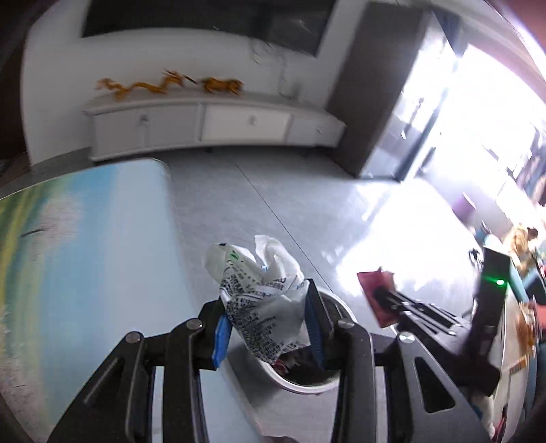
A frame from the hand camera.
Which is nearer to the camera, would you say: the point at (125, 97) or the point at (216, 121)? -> The point at (125, 97) is closer to the camera.
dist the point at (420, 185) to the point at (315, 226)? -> It comes to 259.4 cm.
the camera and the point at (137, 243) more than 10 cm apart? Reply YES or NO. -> YES.
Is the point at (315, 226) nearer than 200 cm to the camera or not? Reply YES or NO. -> YES.
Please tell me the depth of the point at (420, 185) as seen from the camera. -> About 253.1 cm.
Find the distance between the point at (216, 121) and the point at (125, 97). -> About 55.3 cm.
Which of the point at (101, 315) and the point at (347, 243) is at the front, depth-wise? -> The point at (101, 315), by the look of it.
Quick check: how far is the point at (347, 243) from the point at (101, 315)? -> Approximately 107.5 cm.
